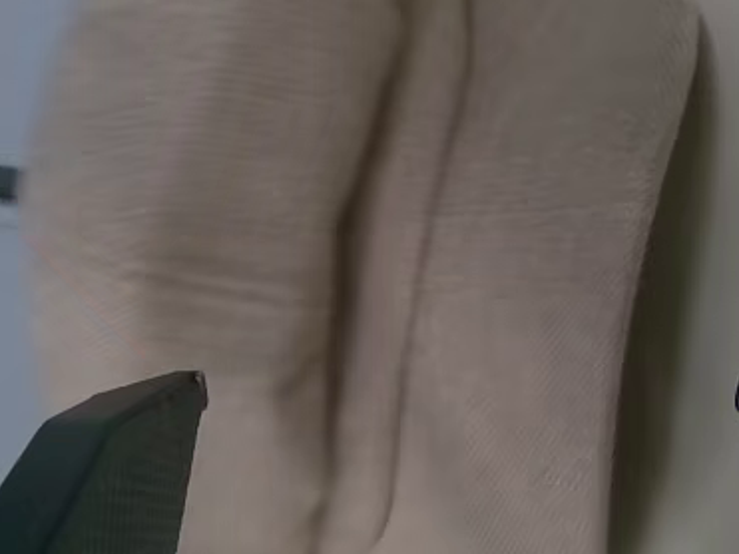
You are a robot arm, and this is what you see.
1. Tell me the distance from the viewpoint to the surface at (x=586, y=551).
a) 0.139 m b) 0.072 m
a
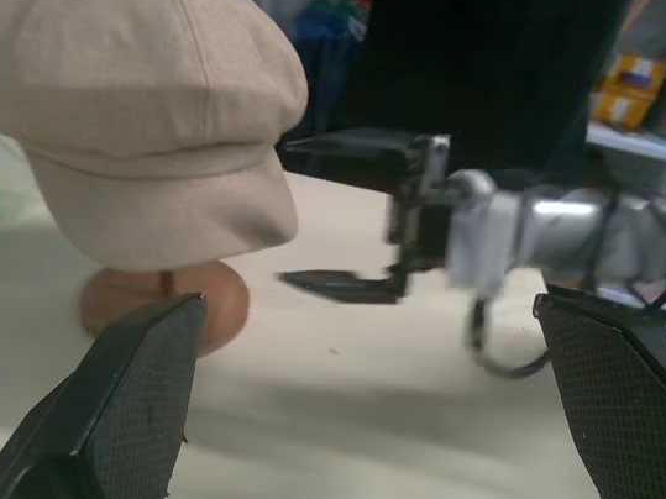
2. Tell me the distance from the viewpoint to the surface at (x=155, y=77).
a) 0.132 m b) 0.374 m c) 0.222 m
c
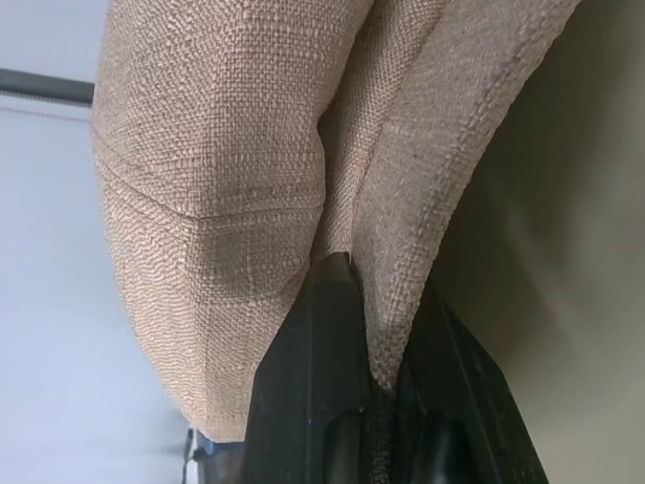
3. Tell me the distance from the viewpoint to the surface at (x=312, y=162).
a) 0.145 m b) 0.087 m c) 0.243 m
b
